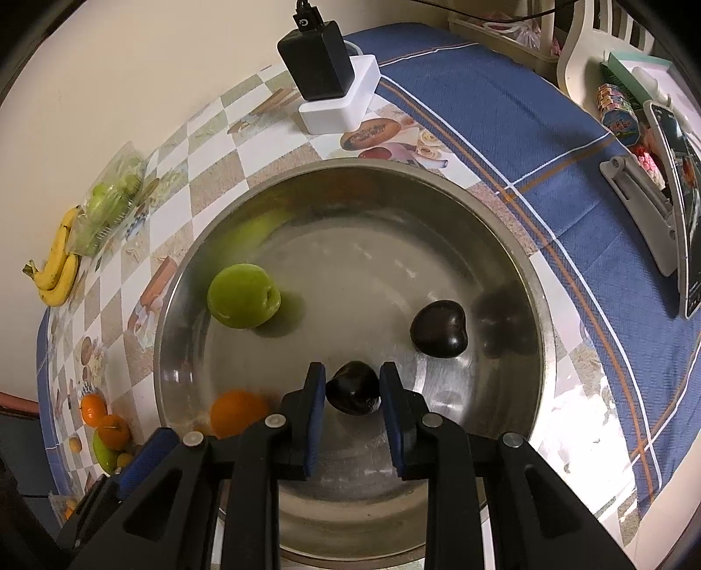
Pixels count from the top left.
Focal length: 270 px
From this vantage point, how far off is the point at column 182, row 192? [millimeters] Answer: 238 millimeters
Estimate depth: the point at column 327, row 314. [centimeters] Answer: 16.0 centimeters
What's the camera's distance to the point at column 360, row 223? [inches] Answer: 6.5 inches
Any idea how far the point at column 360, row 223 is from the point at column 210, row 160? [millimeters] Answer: 207 millimeters
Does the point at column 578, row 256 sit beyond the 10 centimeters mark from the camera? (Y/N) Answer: Y
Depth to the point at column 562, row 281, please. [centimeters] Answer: 12.6 centimeters
